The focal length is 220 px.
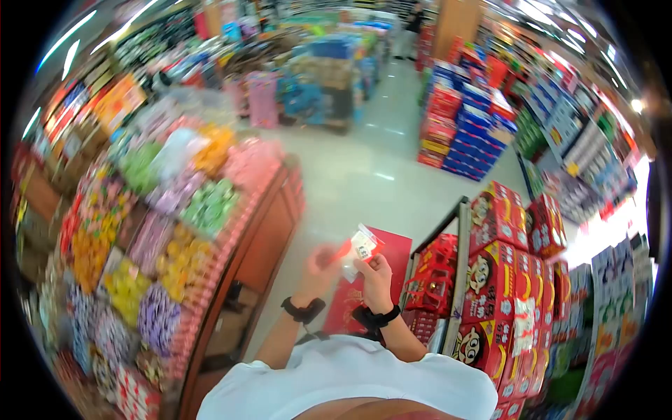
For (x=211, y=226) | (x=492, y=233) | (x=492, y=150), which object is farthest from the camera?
(x=492, y=150)

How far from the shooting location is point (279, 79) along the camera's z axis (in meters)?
1.82

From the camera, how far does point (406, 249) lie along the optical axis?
5.202ft

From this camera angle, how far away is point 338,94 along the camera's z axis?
182.6cm

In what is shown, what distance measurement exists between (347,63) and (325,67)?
0.21 metres

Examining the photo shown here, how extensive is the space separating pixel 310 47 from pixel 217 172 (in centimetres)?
150.6

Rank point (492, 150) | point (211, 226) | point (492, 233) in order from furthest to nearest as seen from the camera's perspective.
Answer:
point (492, 150) > point (211, 226) > point (492, 233)

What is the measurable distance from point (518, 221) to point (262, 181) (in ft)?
3.82

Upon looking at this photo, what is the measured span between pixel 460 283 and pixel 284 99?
2.19 metres

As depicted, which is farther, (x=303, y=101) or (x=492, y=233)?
(x=303, y=101)

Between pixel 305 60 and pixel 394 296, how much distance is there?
2.13 metres

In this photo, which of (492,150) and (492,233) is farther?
(492,150)

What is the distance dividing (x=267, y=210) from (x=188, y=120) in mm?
744

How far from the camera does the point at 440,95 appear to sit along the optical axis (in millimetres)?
1662

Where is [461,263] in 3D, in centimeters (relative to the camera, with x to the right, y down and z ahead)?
(51.7, 22.1, 76.2)

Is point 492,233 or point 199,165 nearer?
point 492,233

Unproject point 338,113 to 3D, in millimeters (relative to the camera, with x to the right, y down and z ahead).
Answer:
(27, -954, 1962)

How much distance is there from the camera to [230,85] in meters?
2.02

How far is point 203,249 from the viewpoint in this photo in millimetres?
757

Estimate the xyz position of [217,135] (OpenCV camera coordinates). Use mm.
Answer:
(-621, -392, 953)

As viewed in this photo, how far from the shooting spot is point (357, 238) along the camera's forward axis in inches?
18.07

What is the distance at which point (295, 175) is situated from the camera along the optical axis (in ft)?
4.57

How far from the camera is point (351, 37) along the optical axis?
5.426ft
